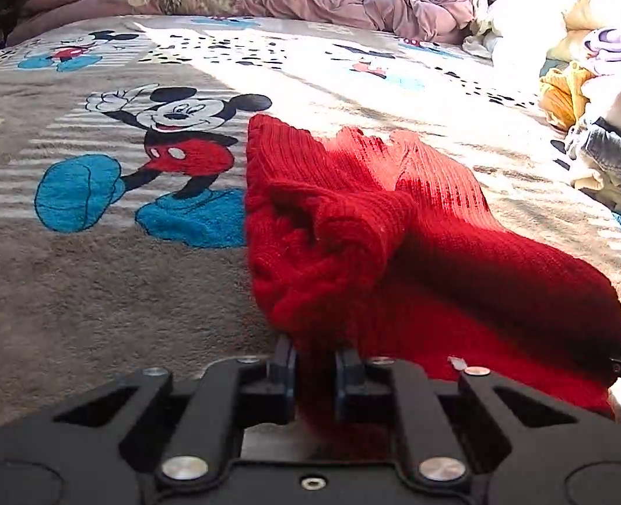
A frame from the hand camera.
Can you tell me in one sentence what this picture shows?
A black two-jawed gripper is at a crumpled red knitted garment lying on a blanket printed with Mickey Mouse.
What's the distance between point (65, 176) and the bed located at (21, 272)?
Roughly 8.7 centimeters in a straight line.
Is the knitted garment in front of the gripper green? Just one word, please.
No
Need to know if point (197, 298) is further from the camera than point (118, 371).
yes
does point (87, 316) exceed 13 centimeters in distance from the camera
yes
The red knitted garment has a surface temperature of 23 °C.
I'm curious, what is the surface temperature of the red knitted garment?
The red knitted garment has a surface temperature of 23 °C.
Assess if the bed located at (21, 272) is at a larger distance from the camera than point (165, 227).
no
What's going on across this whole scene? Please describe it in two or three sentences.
A red ribbed-knit garment lies bunched up on a soft grayish-brown blanket decorated with cartoon mouse figures, with a black gripper reaching in from the bottom. Bright light falls across the blanket, and pink fabric is bunched along the far edge. On the right, there is a pile of clothes or fabrics in yellow, purple, white and denim blue.
